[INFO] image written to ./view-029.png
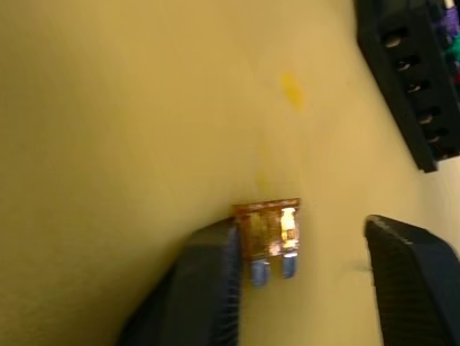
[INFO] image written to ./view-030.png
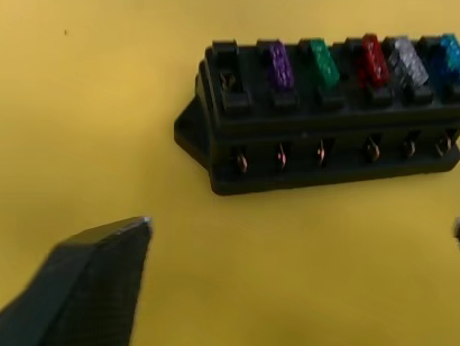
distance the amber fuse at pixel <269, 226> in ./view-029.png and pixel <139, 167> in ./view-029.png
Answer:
33 mm
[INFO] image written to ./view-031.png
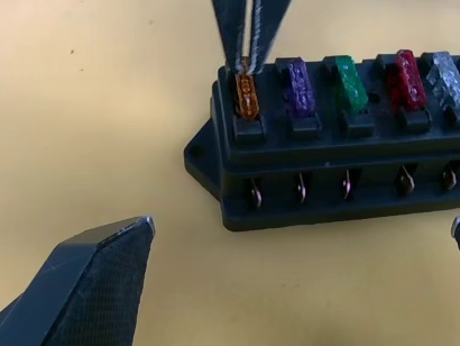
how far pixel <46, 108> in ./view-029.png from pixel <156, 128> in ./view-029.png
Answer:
21 mm
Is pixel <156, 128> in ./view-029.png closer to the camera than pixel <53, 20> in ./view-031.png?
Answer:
yes
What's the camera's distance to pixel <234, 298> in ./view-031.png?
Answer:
124 mm
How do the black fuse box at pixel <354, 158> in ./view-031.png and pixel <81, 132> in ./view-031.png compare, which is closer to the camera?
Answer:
the black fuse box at pixel <354, 158> in ./view-031.png
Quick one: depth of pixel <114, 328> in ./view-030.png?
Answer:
78 mm
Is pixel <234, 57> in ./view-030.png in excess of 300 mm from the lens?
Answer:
no
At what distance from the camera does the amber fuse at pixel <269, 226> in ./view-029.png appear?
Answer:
96 mm
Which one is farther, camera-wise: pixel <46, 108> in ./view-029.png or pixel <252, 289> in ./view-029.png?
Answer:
pixel <252, 289> in ./view-029.png
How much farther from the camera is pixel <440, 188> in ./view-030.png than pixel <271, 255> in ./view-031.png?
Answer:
31 mm
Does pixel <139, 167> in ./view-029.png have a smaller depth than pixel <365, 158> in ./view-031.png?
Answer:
yes
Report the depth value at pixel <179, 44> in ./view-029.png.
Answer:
91 mm
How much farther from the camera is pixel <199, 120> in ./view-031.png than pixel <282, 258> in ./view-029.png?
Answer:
69 mm
